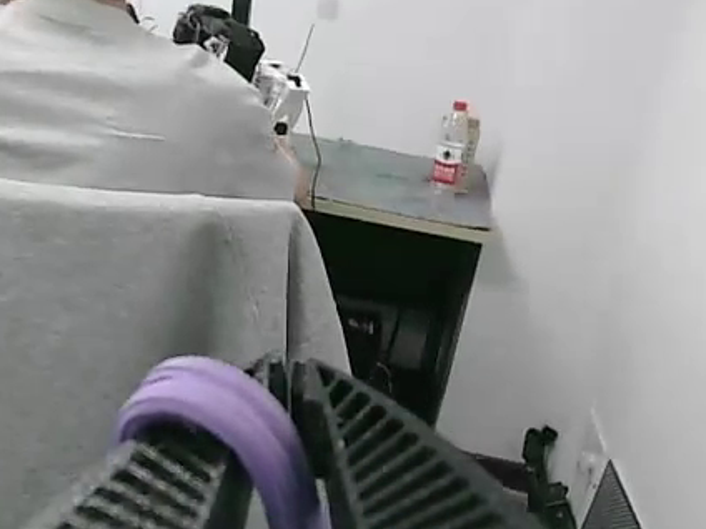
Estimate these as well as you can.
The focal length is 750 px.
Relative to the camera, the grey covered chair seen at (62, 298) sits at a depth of 61.1 centimeters.
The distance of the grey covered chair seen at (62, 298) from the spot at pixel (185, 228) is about 11.3 centimeters.
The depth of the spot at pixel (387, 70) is 199.0 centimeters.
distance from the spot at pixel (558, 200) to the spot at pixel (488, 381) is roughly 47.4 centimeters
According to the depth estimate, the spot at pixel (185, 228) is 63.5 centimeters from the camera.
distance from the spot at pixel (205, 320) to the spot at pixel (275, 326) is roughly 6.3 centimeters
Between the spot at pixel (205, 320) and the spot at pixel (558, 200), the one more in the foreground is the spot at pixel (205, 320).
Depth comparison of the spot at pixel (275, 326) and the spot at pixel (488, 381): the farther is the spot at pixel (488, 381).
